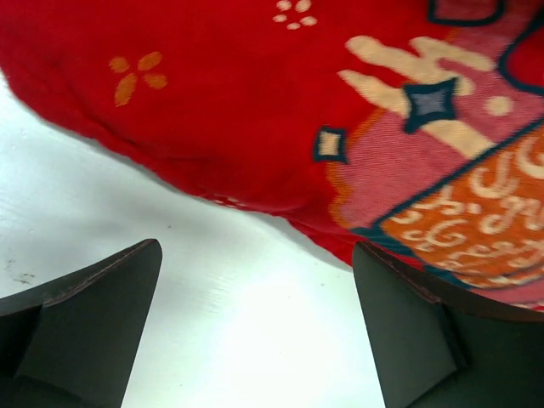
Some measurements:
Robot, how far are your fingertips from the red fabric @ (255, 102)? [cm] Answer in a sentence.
Measured from the fingertips, the red fabric @ (255, 102) is 6.9 cm away.
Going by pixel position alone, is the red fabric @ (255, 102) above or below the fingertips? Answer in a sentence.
The red fabric @ (255, 102) appears above the fingertips in the camera image.
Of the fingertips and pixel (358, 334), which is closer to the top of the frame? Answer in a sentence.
The fingertips are closer to the top edge than pixel (358, 334).
